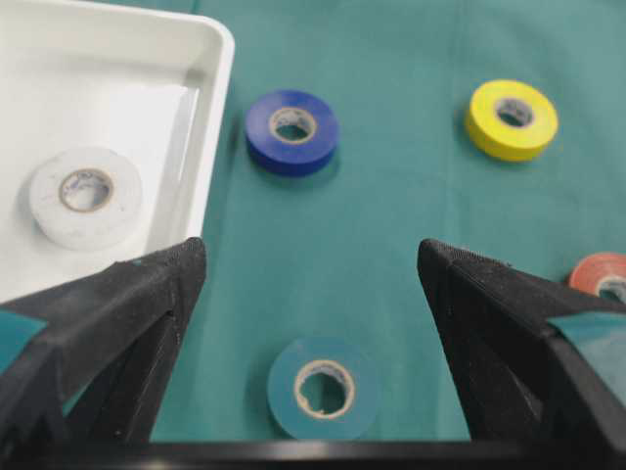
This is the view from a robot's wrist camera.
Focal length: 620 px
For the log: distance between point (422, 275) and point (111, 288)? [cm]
~8.1 cm

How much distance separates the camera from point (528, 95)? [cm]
~53.6 cm

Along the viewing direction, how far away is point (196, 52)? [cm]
~51.7 cm

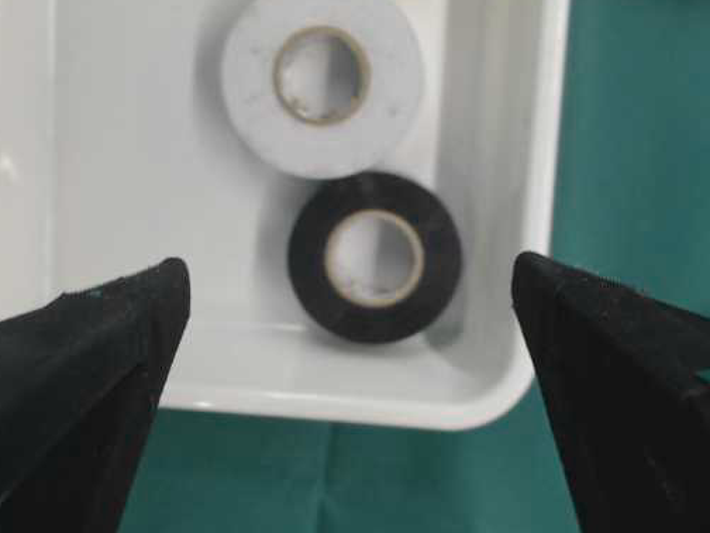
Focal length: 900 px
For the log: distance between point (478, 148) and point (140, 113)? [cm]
~13.7 cm

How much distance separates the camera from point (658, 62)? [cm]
~34.6 cm

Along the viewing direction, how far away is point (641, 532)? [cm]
~11.6 cm

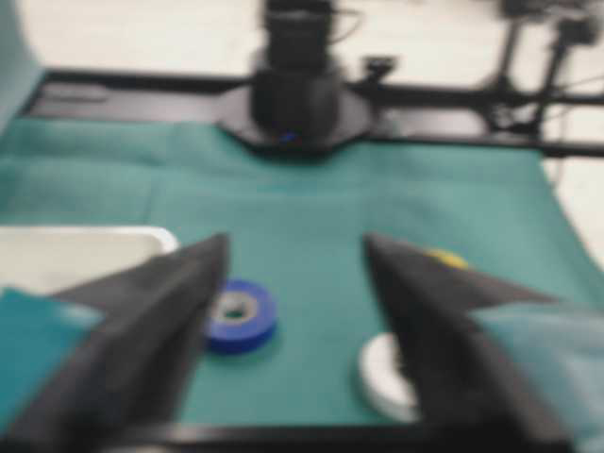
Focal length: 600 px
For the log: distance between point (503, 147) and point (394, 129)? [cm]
~15.1 cm

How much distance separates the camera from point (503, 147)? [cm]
~81.5 cm

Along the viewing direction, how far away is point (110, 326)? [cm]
~10.8 cm

